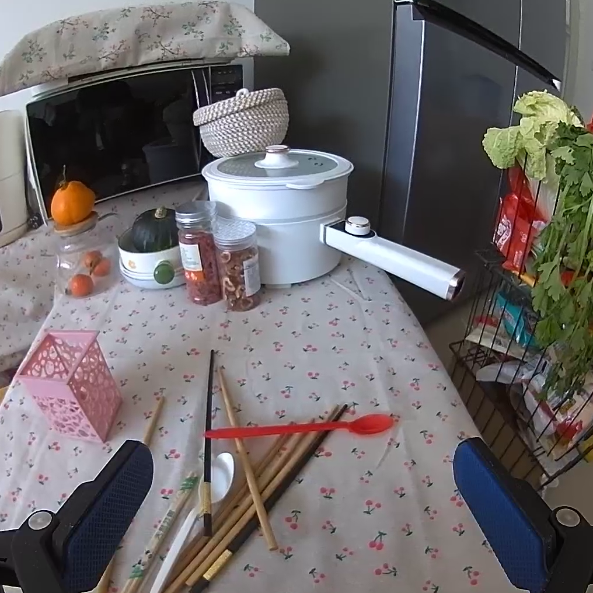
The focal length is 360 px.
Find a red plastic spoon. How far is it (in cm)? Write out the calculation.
Position in the image: (303, 428)
Opposite edges: (214, 438), (396, 422)
Span in pixels = √((396 - 214)² + (438 - 422)²) = 183 px
Real span ≈ 18.5 cm
Depth = focal length · real span / span in pixels = 360 · 18.5 / 183 = 36.4 cm
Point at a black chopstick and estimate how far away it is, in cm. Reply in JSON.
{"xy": [208, 437], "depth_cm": 33.5}
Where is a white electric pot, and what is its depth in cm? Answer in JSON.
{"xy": [286, 221], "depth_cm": 47.7}
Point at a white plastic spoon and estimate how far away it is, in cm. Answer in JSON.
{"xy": [210, 489], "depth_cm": 28.8}
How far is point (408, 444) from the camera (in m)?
0.344
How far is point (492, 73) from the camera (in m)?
0.567
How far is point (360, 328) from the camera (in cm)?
49.1
